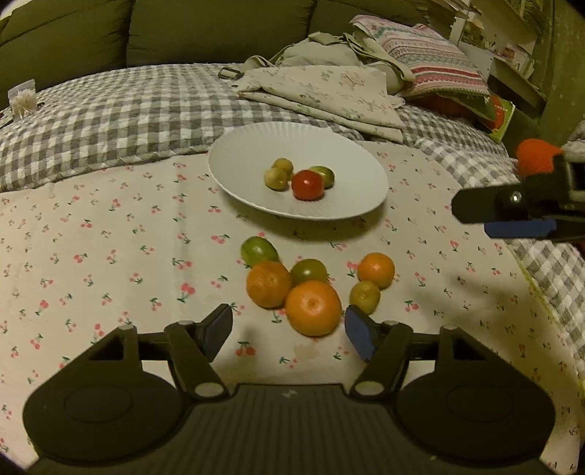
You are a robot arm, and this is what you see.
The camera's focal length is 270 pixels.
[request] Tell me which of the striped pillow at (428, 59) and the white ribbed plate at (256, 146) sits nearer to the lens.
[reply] The white ribbed plate
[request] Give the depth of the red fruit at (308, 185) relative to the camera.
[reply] 0.293 meters
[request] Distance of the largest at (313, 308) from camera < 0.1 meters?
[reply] Nope
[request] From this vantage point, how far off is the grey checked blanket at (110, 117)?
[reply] 0.304 meters
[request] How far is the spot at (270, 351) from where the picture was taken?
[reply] 0.193 meters
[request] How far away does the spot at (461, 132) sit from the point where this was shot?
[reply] 0.543 meters
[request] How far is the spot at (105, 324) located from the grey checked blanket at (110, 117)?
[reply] 0.304 meters
